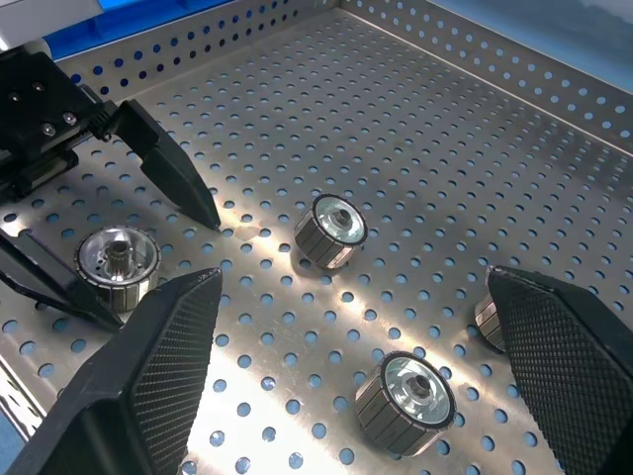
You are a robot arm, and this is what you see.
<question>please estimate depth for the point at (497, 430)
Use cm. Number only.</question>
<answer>19.8</answer>
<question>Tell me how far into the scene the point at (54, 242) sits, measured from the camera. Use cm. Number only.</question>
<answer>21.8</answer>
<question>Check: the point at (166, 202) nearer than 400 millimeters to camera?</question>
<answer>Yes</answer>
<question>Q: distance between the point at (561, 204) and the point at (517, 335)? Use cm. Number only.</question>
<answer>28.1</answer>
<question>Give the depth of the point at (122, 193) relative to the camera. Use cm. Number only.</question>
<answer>24.9</answer>
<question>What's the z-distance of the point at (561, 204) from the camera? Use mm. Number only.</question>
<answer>316</answer>
